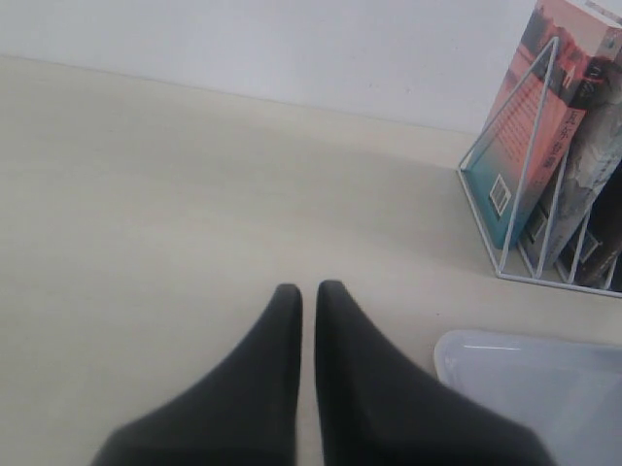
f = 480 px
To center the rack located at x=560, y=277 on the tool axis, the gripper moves 0.23 metres to the right and 0.14 metres down.
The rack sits 0.45 metres from the camera.
